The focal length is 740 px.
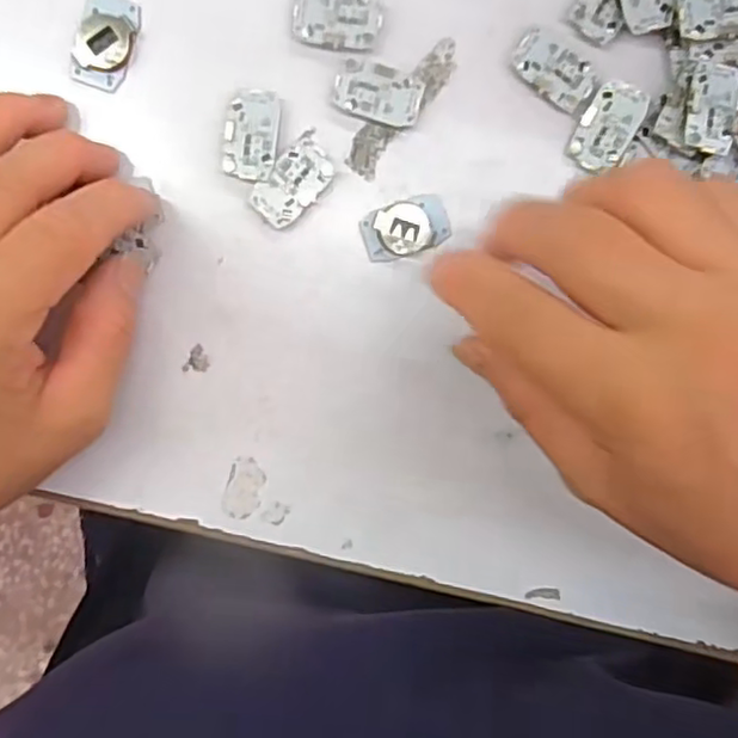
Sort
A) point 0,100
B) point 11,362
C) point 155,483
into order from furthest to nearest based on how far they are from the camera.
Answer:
1. point 155,483
2. point 0,100
3. point 11,362

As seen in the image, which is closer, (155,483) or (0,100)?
(0,100)

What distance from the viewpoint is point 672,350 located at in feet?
0.559

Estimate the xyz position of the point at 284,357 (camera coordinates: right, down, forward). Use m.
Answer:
(-0.030, -0.004, 0.267)

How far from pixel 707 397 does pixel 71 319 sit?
186mm

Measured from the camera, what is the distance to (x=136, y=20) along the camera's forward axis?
0.253 meters

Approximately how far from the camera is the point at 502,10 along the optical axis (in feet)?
0.838

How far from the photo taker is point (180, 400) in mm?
268

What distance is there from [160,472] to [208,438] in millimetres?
21

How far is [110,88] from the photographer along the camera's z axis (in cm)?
25.6

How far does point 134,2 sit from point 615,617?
28.2 centimetres

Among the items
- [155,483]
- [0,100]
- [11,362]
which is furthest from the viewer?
[155,483]

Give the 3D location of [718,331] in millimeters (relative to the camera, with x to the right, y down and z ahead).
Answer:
(80, -9, 170)

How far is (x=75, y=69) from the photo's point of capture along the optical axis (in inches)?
9.89

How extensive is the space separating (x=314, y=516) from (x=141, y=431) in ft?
0.231

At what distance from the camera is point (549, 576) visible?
28.0 centimetres

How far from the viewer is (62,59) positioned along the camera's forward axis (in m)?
0.251

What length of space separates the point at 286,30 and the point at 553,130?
99 mm

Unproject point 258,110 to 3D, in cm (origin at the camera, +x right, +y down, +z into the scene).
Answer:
(-3.8, -8.8, 25.3)

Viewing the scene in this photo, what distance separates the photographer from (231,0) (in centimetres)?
25.5

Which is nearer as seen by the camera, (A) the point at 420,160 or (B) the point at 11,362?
(B) the point at 11,362

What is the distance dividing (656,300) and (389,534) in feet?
0.459

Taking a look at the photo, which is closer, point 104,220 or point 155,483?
point 104,220
